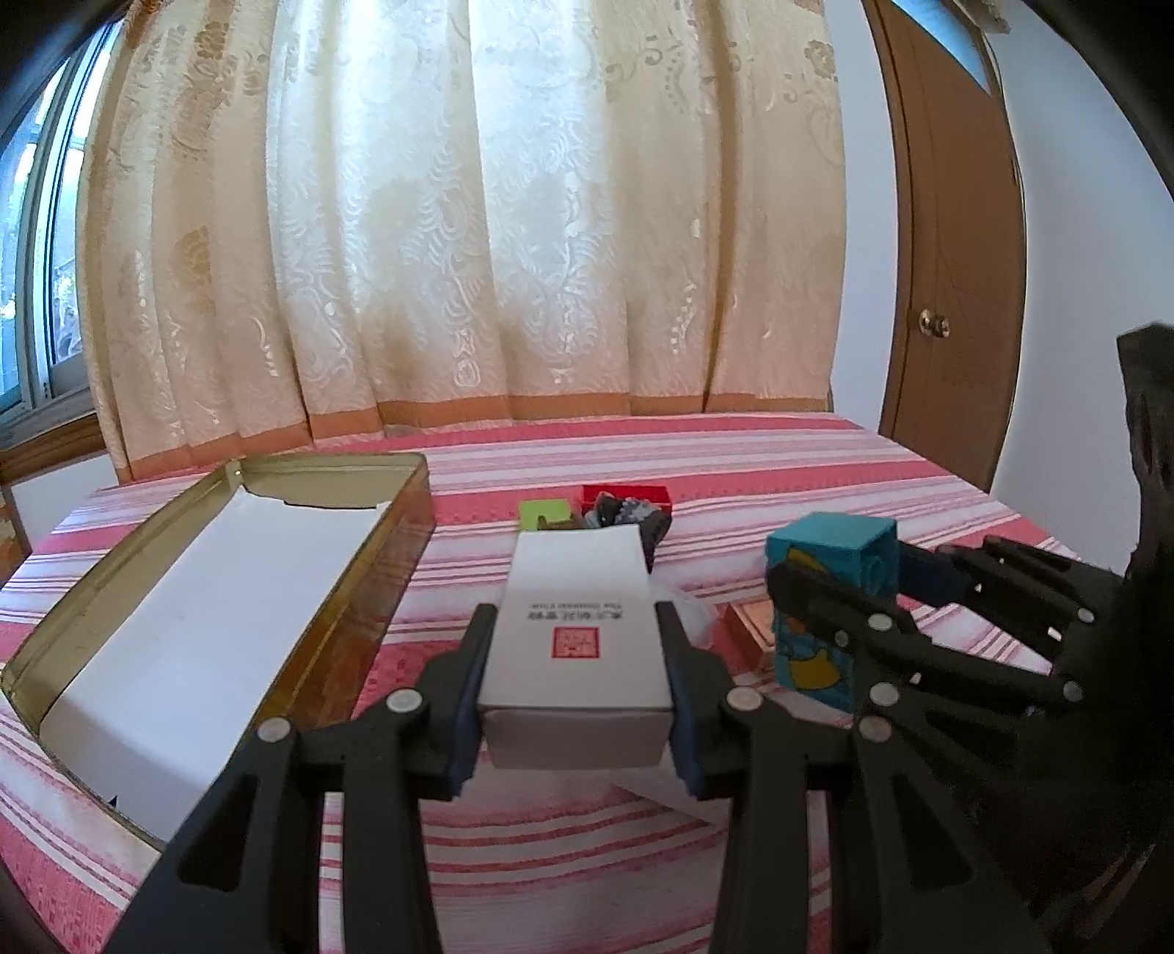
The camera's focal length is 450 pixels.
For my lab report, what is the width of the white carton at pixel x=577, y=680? approx. 39 mm
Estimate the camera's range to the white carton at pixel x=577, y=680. approx. 89 mm
